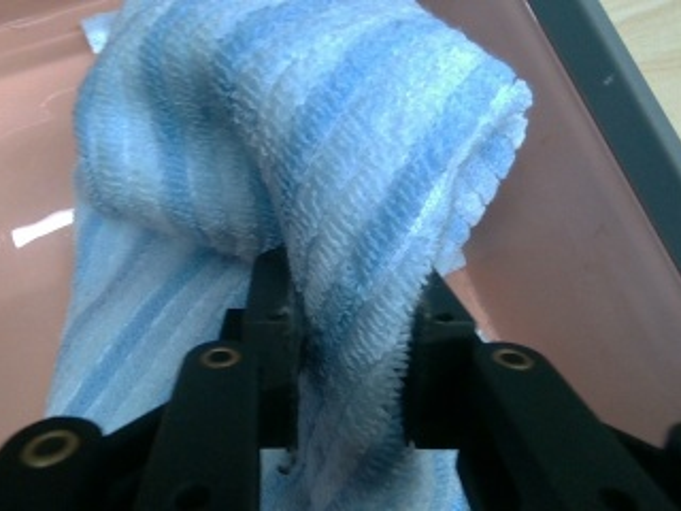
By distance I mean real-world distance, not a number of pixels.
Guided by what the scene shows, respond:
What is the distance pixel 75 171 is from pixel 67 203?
0.039ft

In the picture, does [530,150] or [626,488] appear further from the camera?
[530,150]

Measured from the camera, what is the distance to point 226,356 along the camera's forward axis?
0.228 ft

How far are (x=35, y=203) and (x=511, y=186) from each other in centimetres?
15.8

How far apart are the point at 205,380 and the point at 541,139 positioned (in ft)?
0.347

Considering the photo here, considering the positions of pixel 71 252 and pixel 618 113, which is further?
pixel 71 252

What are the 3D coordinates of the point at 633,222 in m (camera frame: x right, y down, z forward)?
(0.067, -0.008, 0.113)

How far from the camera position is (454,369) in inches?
3.01

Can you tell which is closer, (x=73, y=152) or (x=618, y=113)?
(x=618, y=113)

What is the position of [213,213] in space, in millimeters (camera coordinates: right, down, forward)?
(-27, -9, 96)

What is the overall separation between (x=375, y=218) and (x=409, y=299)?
1.4 centimetres

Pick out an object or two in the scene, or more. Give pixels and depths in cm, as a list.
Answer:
- cloth [326, 137]: 7.9 cm

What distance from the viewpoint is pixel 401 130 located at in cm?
7.7

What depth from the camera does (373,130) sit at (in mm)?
77

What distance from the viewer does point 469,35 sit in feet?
0.431

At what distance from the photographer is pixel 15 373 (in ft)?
0.464

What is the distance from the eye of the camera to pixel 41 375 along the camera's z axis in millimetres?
143

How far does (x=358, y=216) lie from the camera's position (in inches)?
3.04
